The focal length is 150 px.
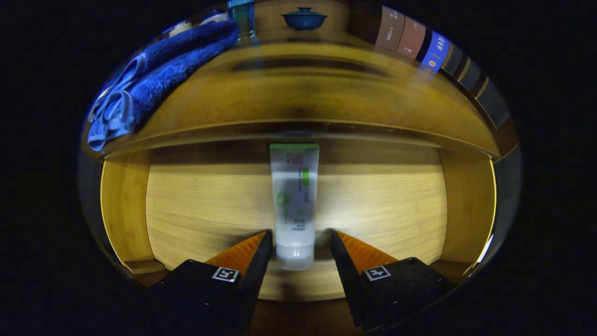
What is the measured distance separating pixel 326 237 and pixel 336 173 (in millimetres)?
82

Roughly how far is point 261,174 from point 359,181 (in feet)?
0.363

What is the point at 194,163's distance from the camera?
16.6 cm

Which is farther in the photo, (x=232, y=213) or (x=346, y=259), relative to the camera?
(x=232, y=213)

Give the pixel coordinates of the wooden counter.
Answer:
(298, 93)

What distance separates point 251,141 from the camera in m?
0.173

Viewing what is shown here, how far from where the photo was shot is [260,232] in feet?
0.490

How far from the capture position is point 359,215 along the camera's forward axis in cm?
15.5

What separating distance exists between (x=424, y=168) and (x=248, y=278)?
0.818 feet

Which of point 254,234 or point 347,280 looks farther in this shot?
point 254,234

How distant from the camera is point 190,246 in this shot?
13.8cm

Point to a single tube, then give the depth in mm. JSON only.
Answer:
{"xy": [294, 196], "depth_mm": 138}

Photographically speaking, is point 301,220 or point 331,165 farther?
point 331,165

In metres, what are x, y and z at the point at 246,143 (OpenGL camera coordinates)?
(-0.067, 0.043, -0.173)

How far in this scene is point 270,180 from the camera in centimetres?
16.3

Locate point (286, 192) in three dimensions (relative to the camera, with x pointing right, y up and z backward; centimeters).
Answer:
(-1.4, -2.0, -13.8)

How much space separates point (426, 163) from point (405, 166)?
51 mm

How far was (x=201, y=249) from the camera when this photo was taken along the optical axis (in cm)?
13.9

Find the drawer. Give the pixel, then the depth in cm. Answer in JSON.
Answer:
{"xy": [186, 205], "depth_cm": 15.2}

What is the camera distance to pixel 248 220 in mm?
152
